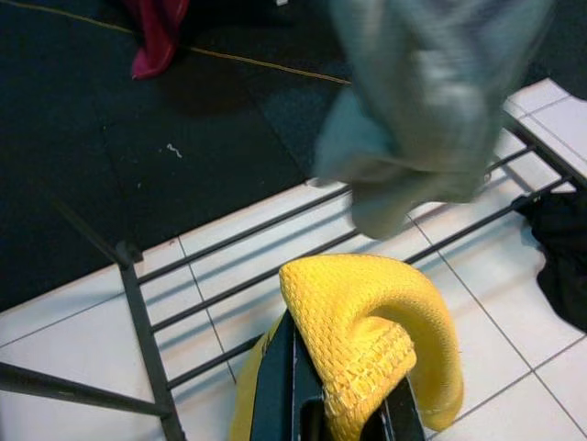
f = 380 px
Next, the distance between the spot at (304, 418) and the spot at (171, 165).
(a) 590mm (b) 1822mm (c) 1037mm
c

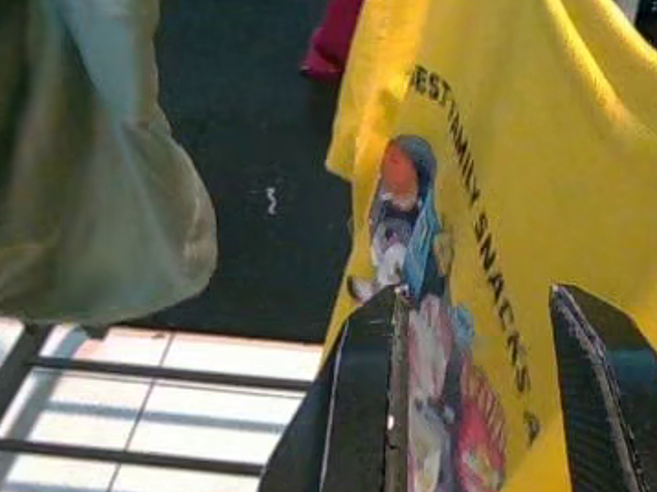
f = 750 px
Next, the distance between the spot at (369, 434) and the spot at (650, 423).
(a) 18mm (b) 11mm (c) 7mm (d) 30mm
d

